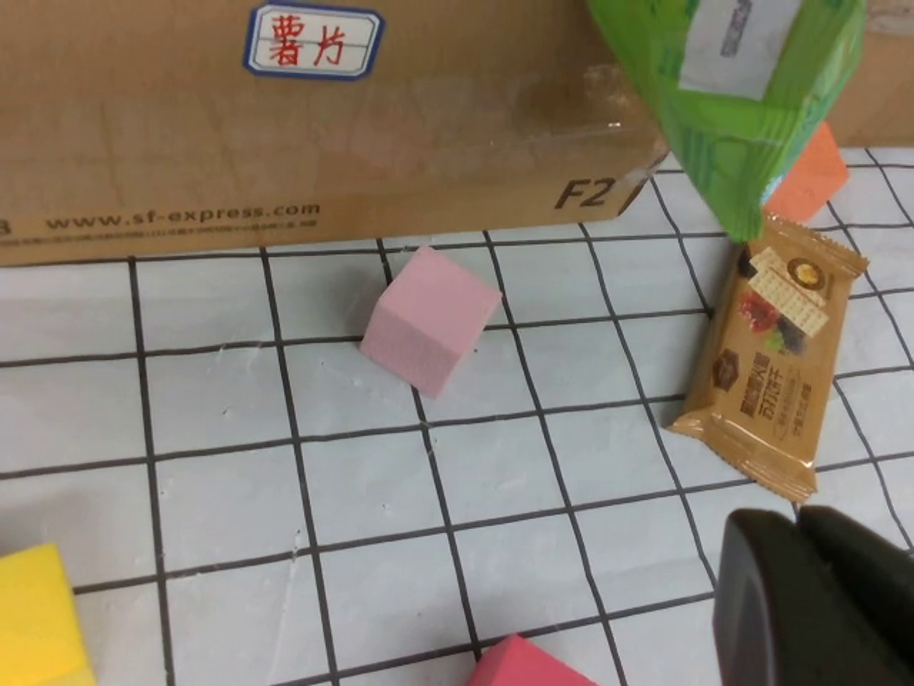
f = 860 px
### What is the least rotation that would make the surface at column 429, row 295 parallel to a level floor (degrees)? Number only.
0

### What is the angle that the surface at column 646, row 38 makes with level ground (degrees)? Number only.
73

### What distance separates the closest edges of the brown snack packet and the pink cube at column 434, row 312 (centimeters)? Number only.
9.0

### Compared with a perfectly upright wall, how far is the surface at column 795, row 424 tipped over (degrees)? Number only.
83

